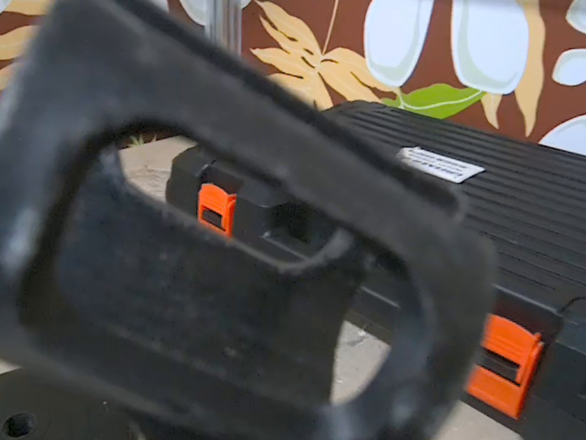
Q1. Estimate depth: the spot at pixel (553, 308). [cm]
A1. It's about 28.4 centimetres away.

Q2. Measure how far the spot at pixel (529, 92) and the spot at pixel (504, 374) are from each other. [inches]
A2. Estimated: 12.8 inches.

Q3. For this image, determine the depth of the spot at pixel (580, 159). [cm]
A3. About 48.7 centimetres from the camera.

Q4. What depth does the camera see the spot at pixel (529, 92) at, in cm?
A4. It's about 54.4 centimetres away.

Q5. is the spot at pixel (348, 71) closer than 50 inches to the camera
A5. yes

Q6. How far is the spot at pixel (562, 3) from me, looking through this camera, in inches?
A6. 20.1 inches or so.

